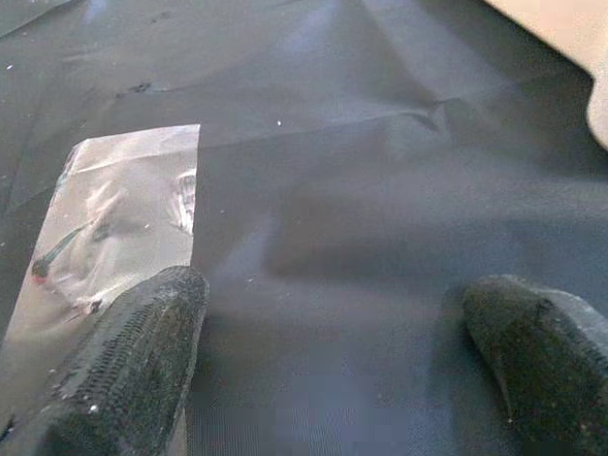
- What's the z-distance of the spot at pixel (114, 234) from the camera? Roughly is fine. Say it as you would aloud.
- fifteen centimetres
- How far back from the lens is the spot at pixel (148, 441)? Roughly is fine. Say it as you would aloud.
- seven centimetres
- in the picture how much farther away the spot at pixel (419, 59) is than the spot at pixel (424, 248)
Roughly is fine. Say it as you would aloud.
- six centimetres
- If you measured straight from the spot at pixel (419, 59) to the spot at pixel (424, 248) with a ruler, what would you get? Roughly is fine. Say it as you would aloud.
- ten centimetres
